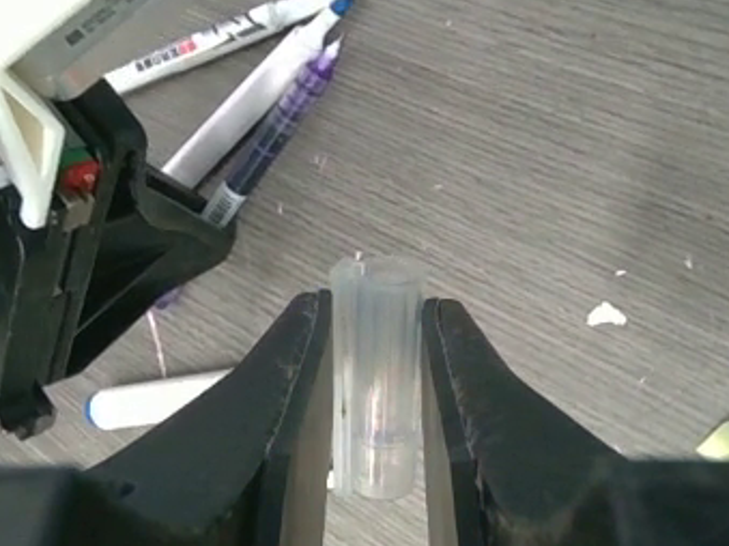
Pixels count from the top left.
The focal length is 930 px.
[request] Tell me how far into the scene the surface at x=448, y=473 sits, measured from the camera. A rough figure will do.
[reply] Close to 8 centimeters.
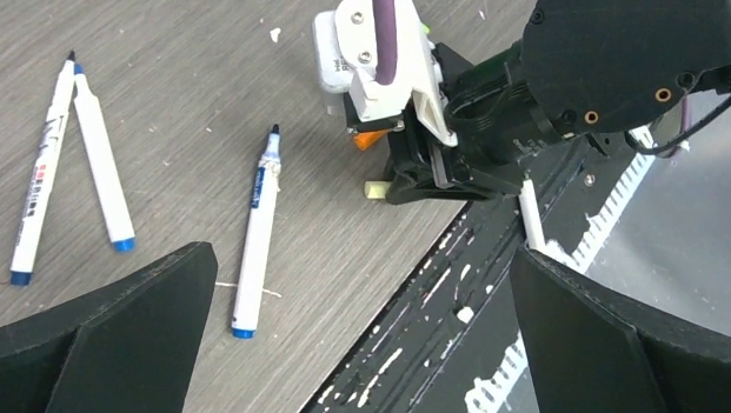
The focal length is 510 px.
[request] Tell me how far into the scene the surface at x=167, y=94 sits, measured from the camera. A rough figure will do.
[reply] Close to 32 centimeters.
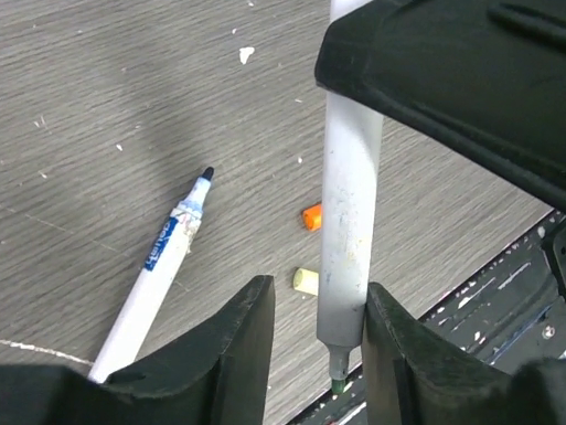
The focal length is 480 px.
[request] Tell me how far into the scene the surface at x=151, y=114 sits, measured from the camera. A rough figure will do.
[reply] Close to 24 centimeters.
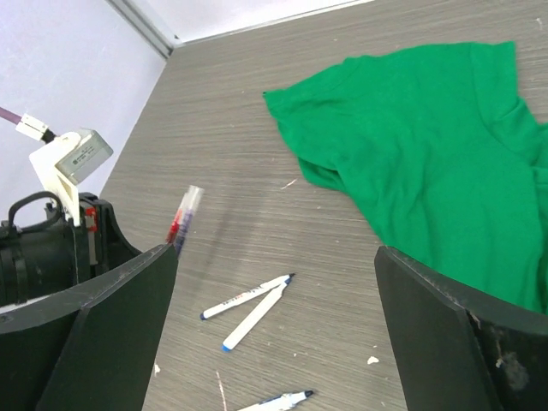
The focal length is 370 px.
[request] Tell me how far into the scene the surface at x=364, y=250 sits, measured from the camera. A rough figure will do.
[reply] Close to 40 centimeters.
